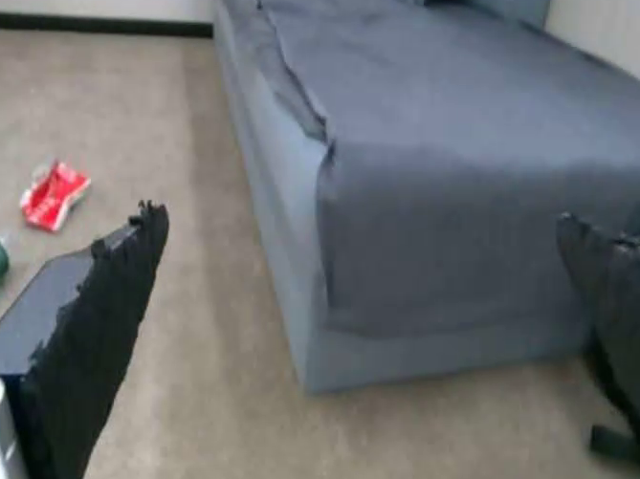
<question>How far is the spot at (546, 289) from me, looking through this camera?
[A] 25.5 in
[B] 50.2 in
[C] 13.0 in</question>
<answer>[A] 25.5 in</answer>
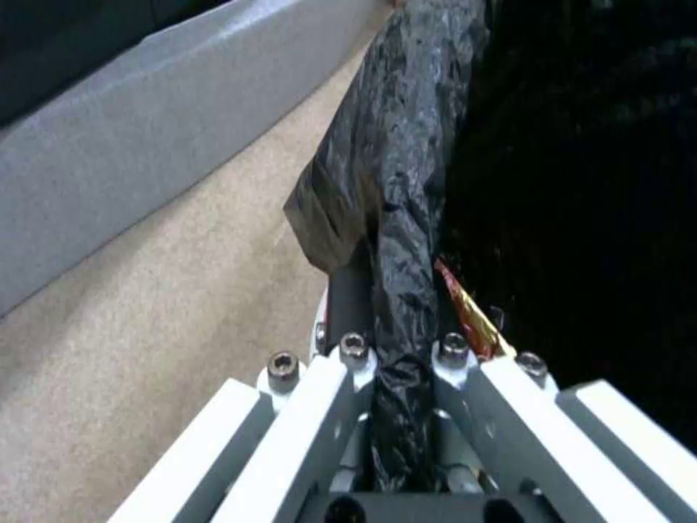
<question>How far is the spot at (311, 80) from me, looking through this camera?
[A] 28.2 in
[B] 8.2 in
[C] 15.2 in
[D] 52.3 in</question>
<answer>[A] 28.2 in</answer>
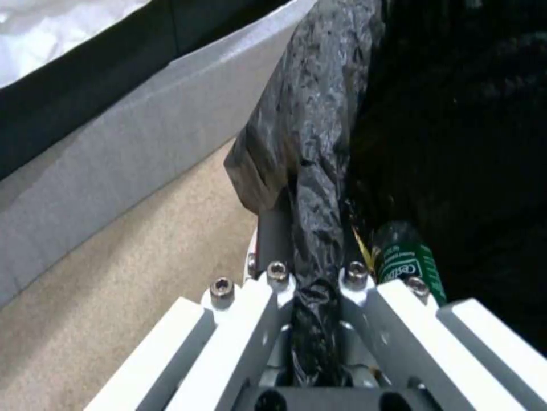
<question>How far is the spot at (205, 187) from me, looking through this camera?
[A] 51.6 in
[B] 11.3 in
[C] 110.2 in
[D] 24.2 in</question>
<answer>[D] 24.2 in</answer>
